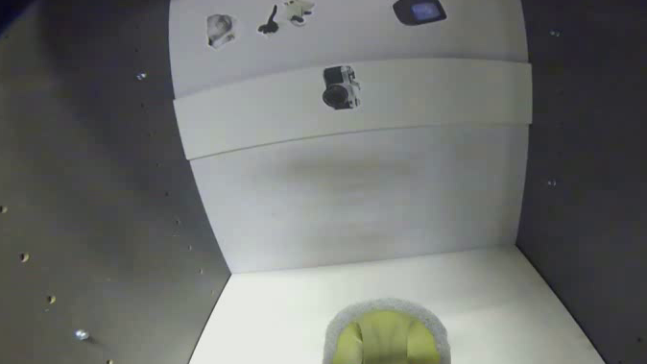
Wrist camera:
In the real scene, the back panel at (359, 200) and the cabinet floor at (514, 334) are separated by 19.7 centimetres, point to point.
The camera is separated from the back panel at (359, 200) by 30.1 centimetres.
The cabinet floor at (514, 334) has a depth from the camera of 18.1 centimetres.
